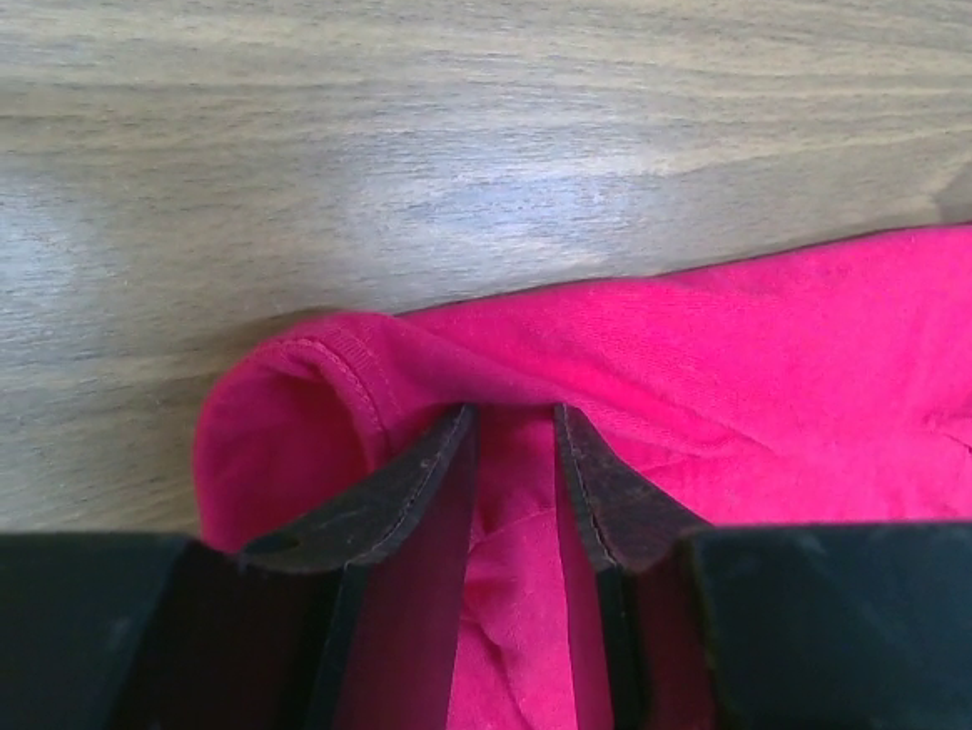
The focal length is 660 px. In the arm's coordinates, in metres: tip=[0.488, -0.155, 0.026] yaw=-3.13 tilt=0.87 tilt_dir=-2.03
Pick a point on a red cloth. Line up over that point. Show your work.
Red cloth: at (870, 378)
Where the gripper would land: (507, 413)
Offset right in the picture ~ 0.138 m
Offset up in the picture ~ -0.006 m (measured parallel to the ground, though from here the point appears above the landing spot)
Picture right, in the arm's axes = (cos(yaw), sin(yaw)) = (cos(-3.13), sin(-3.13)) = (-1.000, -0.012)
Picture up, in the arm's axes = (-sin(yaw), cos(yaw)) = (0.012, -1.000)
Move = offset right * picture right + offset up * picture up = 0.138 * (-1.000, -0.012) + (-0.006) * (0.012, -1.000) = (-0.138, 0.004) m
New position = tip + move = (0.488, -0.155) + (-0.138, 0.004) = (0.350, -0.151) m
Length of the move = sqrt((-0.138)**2 + 0.004**2) = 0.138 m
Lined up before the move (within 0.02 m)? 0.138 >= 0.02, so no
